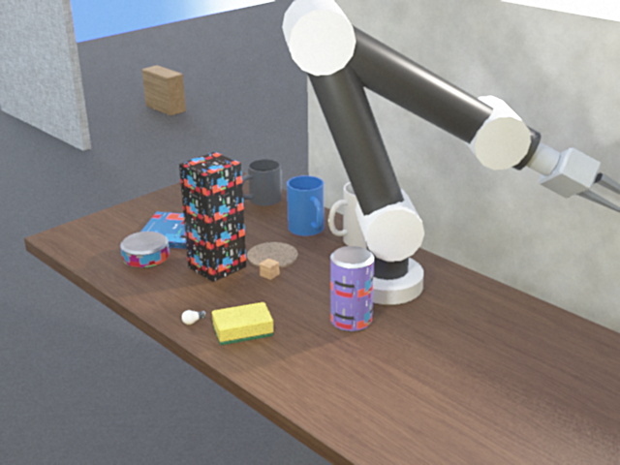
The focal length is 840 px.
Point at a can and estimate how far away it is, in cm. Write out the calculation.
Location: (352, 288)
Edges: (352, 246), (352, 331)
Size in the image = 331 - 246 = 85 px
True size ≈ 13.4 cm
Depth = focal length * true size / size in the image = 840 * 13.4 / 85 = 132.4 cm
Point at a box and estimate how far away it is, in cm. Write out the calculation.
Location: (213, 215)
Edges: (209, 154), (218, 279)
Size in the image = sqrt((218 - 209)^2 + (279 - 154)^2) = 125 px
True size ≈ 21.7 cm
Depth = focal length * true size / size in the image = 840 * 21.7 / 125 = 145.8 cm
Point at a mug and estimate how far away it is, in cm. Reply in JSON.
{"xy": [263, 182], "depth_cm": 170.1}
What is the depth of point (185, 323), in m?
1.33
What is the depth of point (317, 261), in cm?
151.7
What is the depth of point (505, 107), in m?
1.39
